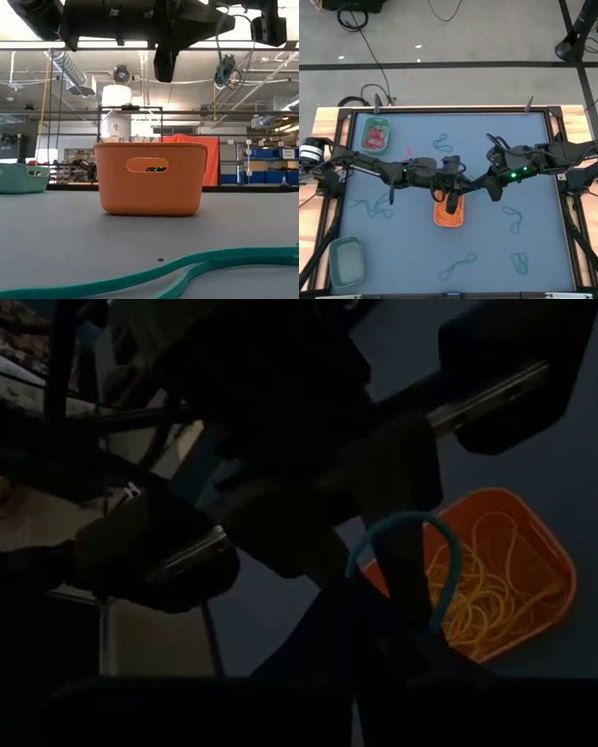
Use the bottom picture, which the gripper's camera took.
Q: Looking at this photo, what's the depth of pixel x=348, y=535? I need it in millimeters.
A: 439 millimeters.
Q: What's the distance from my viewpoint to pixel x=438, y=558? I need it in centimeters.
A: 33.3 centimeters.
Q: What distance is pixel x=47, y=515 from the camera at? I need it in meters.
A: 3.714 meters.
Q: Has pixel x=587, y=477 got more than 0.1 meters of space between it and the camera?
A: Yes.
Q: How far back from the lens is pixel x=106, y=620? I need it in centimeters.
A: 262.7 centimeters.
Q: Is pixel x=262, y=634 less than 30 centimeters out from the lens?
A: No.
